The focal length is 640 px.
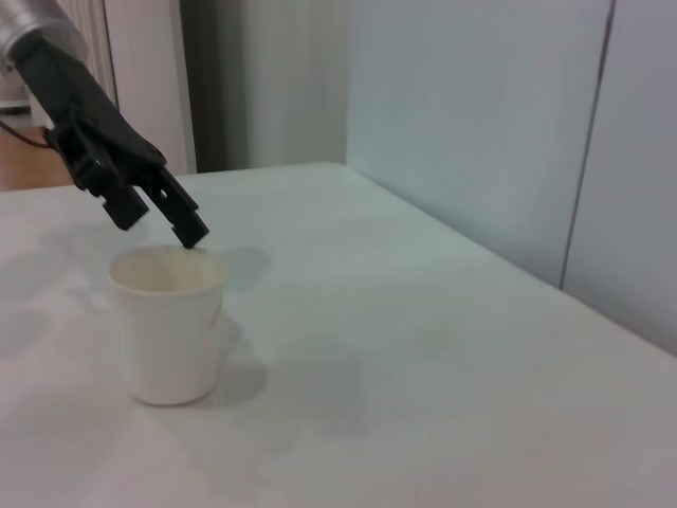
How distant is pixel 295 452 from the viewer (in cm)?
37.2

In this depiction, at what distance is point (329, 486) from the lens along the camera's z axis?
0.350 m

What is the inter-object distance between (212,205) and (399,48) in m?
0.294

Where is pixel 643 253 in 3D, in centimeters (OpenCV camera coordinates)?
(24.3, -0.2, 52.7)

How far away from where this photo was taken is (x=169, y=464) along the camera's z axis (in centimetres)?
35.8

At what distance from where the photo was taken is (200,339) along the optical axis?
0.393 meters

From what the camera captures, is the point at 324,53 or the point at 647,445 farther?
the point at 324,53

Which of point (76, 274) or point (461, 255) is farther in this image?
point (461, 255)

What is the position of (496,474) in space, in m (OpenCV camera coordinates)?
(0.085, 0.124, 0.365)

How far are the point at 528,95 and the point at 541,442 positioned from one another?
0.344 meters

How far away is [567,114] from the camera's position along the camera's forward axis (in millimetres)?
569

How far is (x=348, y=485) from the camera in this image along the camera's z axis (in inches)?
13.81

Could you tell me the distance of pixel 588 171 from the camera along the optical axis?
56.0 cm

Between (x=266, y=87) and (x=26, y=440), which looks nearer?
(x=26, y=440)

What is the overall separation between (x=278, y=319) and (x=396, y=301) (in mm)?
106

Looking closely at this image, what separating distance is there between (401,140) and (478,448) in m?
0.495

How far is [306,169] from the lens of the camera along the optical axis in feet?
2.972

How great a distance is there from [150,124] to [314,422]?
1.537 metres

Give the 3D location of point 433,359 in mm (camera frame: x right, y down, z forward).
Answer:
(64, 76, 471)

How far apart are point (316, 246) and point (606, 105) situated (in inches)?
11.65

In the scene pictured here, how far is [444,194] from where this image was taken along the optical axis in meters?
0.745

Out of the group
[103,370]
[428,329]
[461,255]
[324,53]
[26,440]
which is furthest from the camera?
[324,53]

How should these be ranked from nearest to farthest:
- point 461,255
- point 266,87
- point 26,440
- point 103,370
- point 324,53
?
point 26,440 → point 103,370 → point 461,255 → point 324,53 → point 266,87
